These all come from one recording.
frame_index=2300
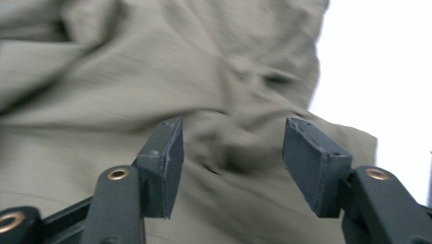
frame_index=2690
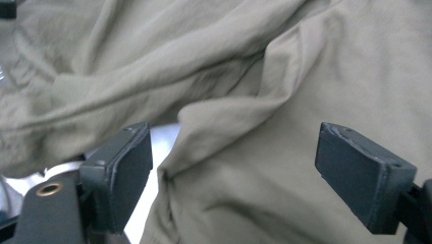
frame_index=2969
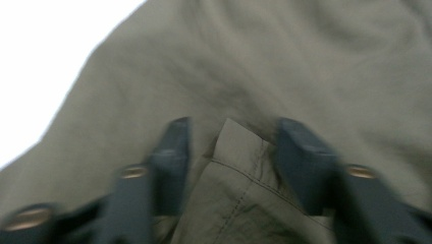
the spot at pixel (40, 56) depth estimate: 18.5 centimeters
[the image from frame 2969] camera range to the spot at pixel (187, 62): 14.6 centimeters
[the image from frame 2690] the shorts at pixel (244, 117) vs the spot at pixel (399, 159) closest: the spot at pixel (399, 159)
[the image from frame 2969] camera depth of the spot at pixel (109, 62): 15.0 centimeters
